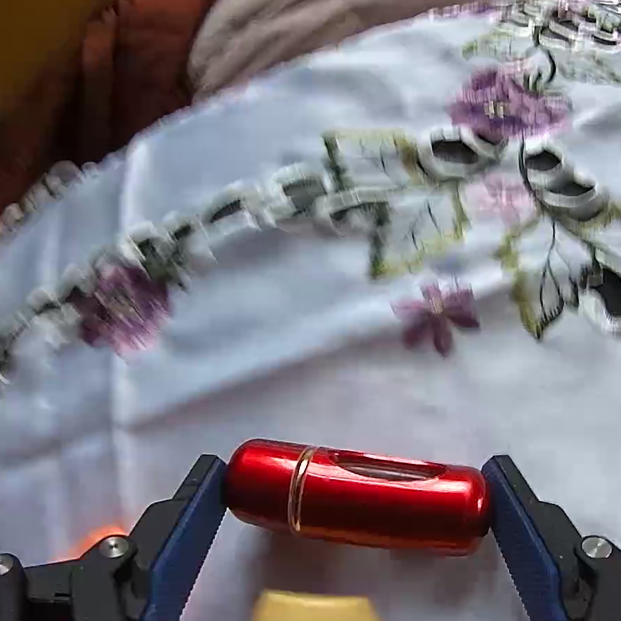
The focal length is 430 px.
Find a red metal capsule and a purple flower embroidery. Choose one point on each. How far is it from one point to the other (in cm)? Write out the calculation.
Red metal capsule: at (312, 491), depth ≈ 10.0 cm
Purple flower embroidery: at (435, 313), depth ≈ 14.0 cm
Difference in the image plane ≈ 5.9 cm
Depth difference = 14.0 − 10.0 = 4.0 cm
Straight-line distance = √(difference in the image plane² + depth difference²) = √(5.9² + 4.0²) = 7.1 cm
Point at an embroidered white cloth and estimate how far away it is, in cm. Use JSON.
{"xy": [558, 176], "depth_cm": 15.1}
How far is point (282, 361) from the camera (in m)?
0.145
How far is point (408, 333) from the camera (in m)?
0.140
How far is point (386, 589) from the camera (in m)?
0.109
